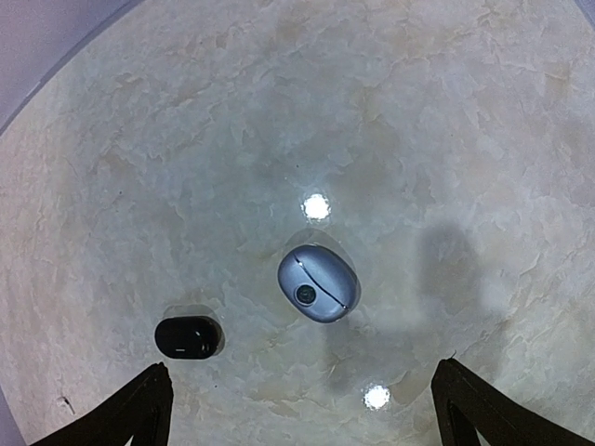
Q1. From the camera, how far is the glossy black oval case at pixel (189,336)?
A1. I'd say 25.5 cm.

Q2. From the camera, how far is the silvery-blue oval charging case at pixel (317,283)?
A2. I'd say 22.5 cm.

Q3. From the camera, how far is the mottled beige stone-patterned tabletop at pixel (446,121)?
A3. I'd say 23.1 cm.

